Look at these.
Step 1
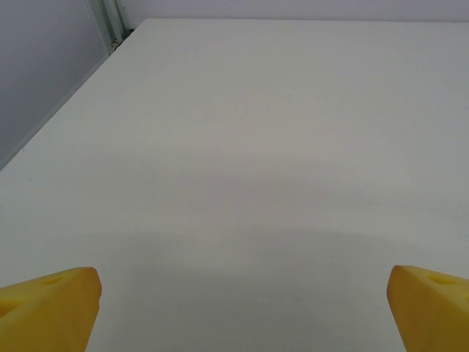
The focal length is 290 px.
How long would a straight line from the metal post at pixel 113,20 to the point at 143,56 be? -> 100mm.
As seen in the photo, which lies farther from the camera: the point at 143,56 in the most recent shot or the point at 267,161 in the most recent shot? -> The point at 143,56 in the most recent shot.
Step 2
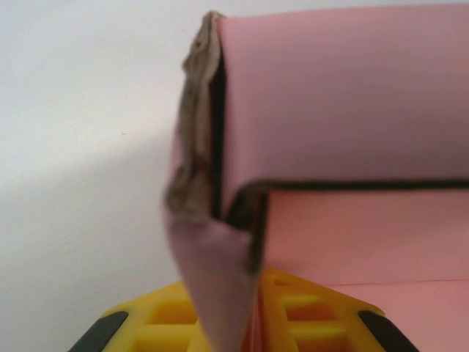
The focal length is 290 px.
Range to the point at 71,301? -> 114mm.
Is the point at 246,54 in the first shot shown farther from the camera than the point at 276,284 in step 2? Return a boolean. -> True
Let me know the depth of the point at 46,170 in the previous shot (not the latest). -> 227mm.
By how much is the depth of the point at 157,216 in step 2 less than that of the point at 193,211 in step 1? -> 62mm.
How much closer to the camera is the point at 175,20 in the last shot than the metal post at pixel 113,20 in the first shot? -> 179mm.
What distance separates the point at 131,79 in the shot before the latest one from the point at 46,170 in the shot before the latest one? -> 143mm.
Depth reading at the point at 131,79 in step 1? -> 320mm.
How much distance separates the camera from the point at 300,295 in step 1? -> 156mm.
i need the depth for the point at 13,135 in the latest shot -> 160mm.
